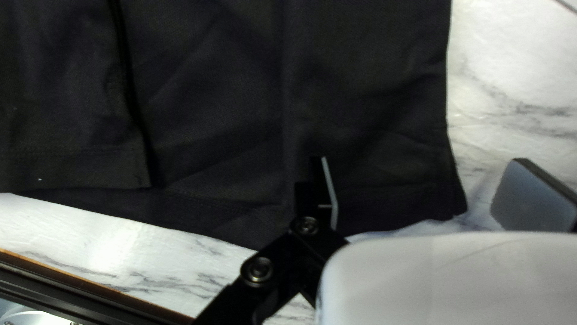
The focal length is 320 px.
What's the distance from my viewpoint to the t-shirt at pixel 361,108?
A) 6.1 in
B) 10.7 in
A) 6.1 in

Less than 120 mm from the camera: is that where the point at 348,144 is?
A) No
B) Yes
A) No

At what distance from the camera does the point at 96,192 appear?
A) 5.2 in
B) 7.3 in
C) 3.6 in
B) 7.3 in

